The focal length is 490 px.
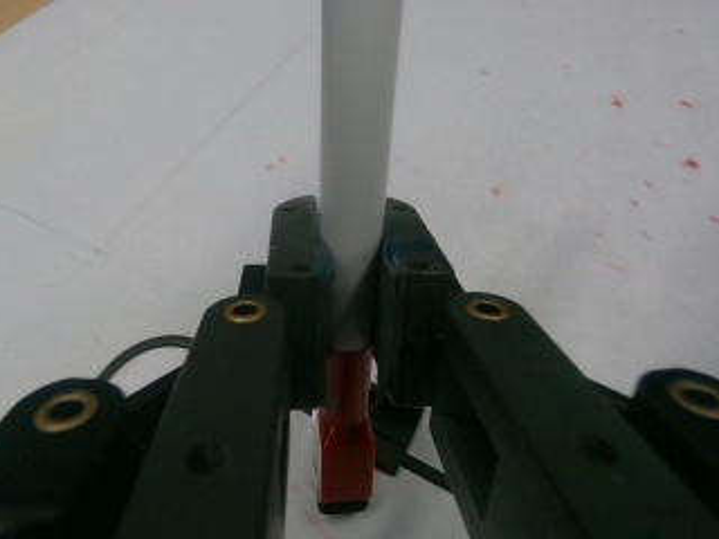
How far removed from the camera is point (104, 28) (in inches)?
9.77

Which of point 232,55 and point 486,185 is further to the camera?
point 232,55

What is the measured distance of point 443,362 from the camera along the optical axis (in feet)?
0.259

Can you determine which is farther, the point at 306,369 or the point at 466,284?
the point at 466,284

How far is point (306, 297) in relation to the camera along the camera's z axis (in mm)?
77

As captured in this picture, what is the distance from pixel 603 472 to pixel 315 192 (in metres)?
0.143

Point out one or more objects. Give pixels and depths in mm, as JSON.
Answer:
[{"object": "white marker", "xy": [356, 169], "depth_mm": 69}]

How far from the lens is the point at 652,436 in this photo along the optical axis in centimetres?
6.0

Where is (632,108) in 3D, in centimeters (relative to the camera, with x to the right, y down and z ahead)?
(11.1, -6.6, 20.9)

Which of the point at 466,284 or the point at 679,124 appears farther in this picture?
the point at 679,124

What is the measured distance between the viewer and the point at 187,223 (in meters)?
0.168

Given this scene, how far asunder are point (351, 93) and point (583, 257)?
0.406 ft

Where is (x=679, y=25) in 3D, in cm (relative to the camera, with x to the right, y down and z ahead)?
(15.3, -11.7, 24.8)

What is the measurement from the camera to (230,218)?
17.0 cm

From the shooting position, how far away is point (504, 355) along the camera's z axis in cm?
6.5

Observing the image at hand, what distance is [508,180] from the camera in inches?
7.22

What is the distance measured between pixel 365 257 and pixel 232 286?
0.078m

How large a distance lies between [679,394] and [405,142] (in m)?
0.149
